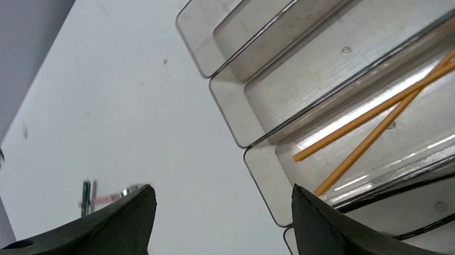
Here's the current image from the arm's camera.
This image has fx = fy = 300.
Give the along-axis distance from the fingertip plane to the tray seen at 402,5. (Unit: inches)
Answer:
6.7
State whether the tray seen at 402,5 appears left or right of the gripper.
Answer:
right
